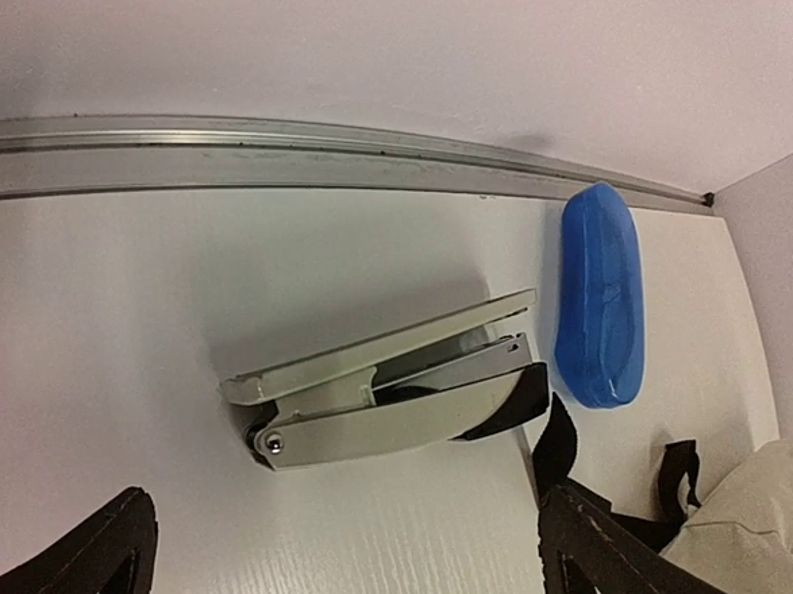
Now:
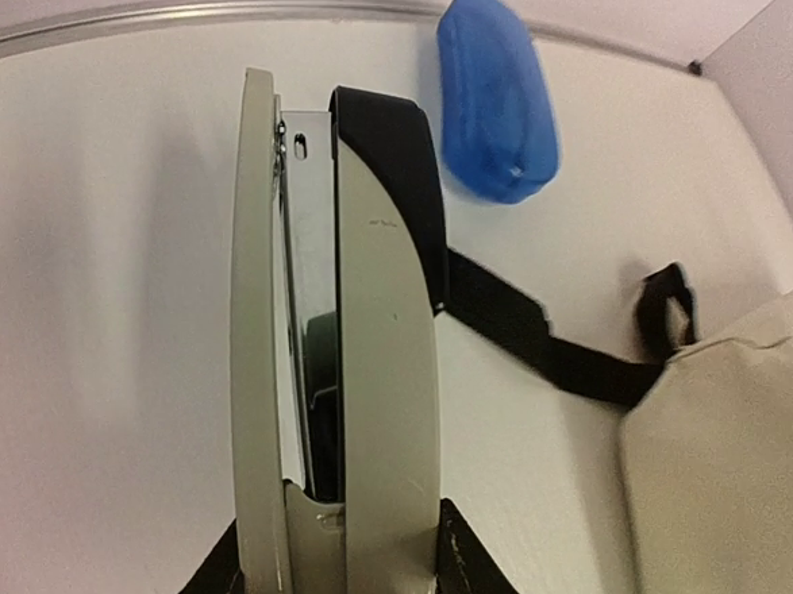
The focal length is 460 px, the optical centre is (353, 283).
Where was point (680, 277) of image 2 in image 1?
[694, 454]
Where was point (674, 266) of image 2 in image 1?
[692, 444]
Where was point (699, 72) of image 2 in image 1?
[710, 204]
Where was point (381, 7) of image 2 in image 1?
[504, 161]
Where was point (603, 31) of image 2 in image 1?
[651, 177]
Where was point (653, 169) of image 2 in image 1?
[680, 335]
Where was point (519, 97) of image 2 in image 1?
[629, 314]
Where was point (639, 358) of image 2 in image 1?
[654, 510]
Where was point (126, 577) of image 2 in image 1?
out of view
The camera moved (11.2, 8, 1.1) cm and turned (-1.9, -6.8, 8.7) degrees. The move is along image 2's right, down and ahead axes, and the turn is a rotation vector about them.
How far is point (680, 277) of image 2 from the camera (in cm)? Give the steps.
Same point in image 1: (694, 454)
Lens distortion: too large to triangulate
Estimated depth ~ 23.1 cm
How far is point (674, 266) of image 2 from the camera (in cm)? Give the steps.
Same point in image 1: (692, 444)
Lens distortion: too large to triangulate
Estimated depth ~ 23.3 cm
